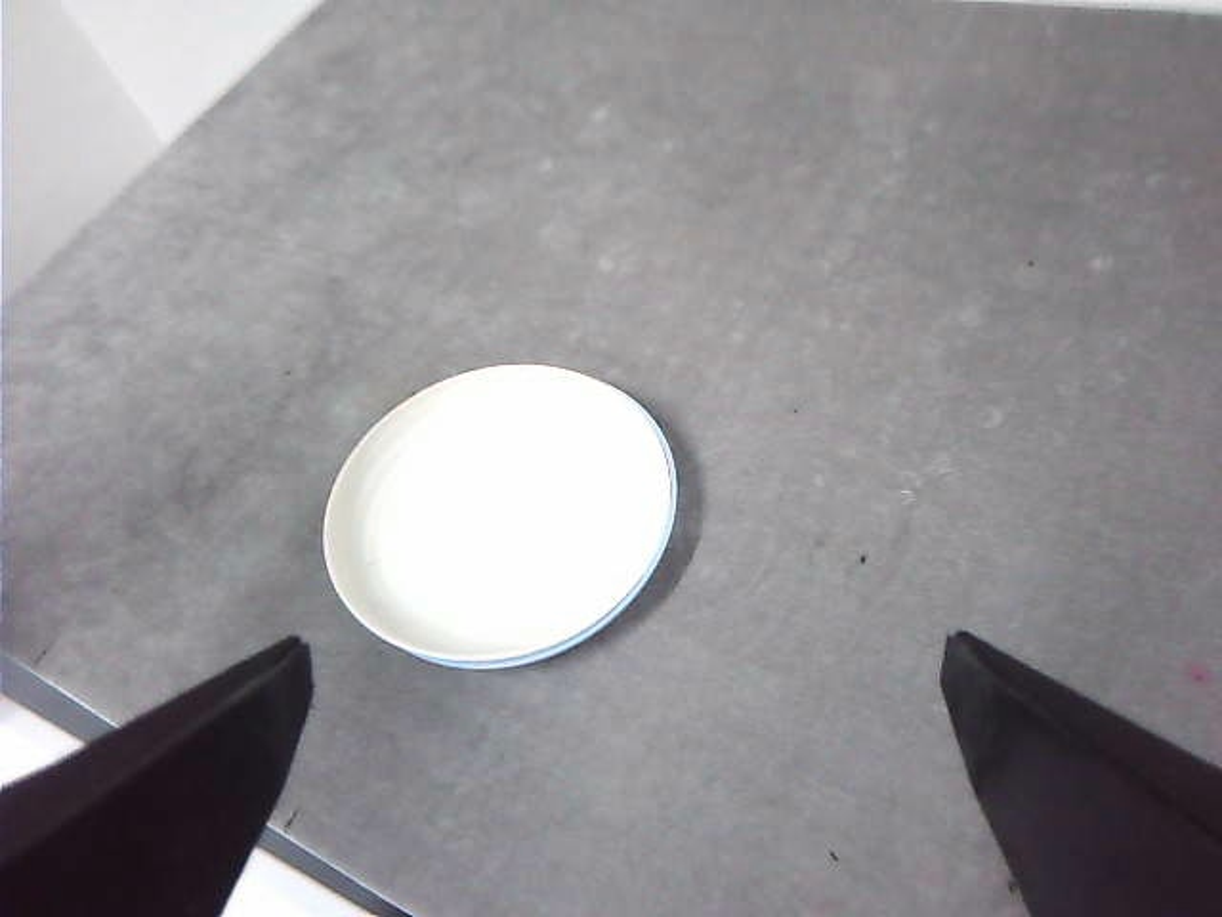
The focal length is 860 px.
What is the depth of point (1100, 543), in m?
0.44
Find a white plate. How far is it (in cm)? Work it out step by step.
Pixel: (499, 520)
Endpoints: (428, 658), (571, 371)
Size in the image = sqrt((571 - 428)^2 + (658 - 371)^2) = 321 px
Actual size: about 19.5 cm
Distance from the camera = focal length * actual size / size in the image = 860 * 19.5 / 321 = 52.2 cm
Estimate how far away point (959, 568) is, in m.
0.45
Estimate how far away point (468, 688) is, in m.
0.47
